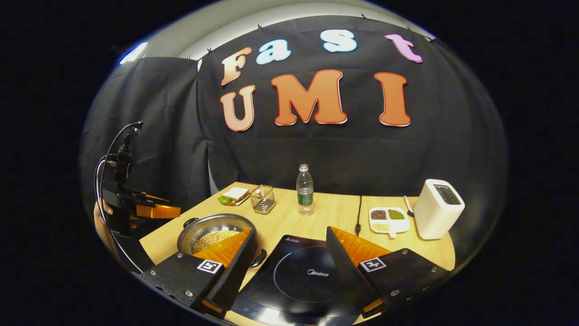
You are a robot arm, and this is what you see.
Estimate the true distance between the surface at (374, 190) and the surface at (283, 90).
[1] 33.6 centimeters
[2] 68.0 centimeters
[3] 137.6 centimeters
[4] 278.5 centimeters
[2]
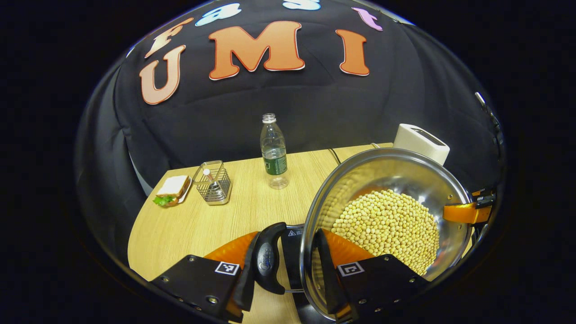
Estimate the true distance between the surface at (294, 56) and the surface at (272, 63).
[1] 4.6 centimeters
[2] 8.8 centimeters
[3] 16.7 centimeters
[2]
